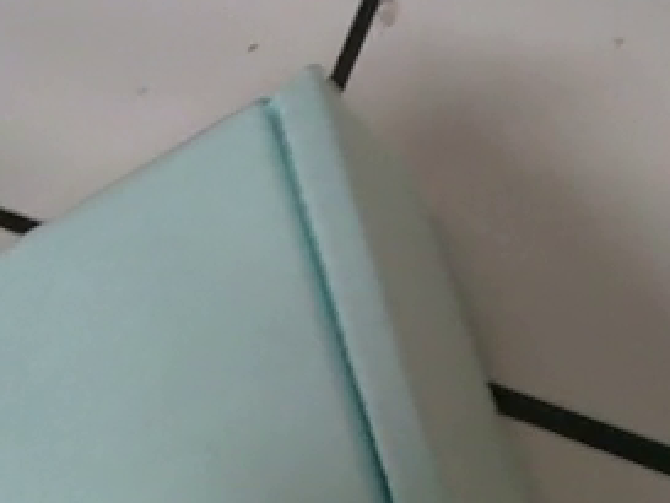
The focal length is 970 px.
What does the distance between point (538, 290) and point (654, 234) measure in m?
0.018

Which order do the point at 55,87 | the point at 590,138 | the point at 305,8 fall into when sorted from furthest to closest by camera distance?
the point at 55,87 > the point at 305,8 > the point at 590,138

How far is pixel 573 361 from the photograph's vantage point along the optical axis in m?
0.137

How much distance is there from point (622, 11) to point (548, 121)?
20 millimetres

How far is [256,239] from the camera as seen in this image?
113mm

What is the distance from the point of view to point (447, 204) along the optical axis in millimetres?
154

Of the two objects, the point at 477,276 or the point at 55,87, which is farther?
the point at 55,87

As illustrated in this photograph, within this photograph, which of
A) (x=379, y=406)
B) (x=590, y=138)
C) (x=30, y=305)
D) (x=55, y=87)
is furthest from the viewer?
(x=55, y=87)

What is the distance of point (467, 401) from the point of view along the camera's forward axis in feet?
0.406

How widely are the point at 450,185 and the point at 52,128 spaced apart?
8.6 centimetres

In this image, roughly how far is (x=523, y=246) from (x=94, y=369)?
6.6 centimetres

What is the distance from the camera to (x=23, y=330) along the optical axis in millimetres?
126

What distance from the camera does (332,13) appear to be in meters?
0.176

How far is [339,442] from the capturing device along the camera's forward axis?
0.100 metres

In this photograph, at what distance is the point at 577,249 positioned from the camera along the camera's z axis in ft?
0.467

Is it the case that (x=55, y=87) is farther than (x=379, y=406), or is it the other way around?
(x=55, y=87)

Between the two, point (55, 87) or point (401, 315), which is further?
point (55, 87)

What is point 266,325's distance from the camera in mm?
108

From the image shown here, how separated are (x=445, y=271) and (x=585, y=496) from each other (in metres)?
0.041

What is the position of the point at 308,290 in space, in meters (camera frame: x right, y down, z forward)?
(-0.003, 0.004, 0.107)

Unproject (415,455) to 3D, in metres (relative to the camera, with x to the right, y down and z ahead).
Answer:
(0.008, 0.020, 0.096)

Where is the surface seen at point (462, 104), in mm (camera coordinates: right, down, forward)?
(21, -23, 159)

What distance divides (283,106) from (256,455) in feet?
0.135
